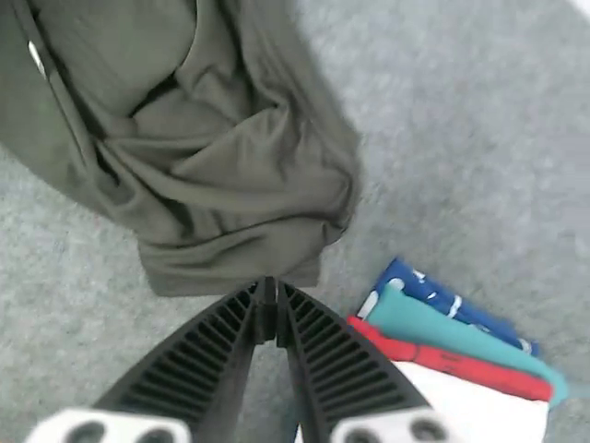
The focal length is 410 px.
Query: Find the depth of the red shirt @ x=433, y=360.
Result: Close to 11.4in.
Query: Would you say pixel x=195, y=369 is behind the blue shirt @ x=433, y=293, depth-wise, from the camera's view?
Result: No
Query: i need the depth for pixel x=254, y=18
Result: Estimated at 11.5in.
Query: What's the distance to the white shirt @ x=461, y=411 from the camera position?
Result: The white shirt @ x=461, y=411 sits about 11.3in away.
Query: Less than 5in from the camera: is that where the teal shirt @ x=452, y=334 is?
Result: No
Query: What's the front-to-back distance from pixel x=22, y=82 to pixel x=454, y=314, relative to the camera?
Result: Depth difference is 2.5in.
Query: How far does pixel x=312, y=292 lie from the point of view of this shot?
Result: Around 12.2in.
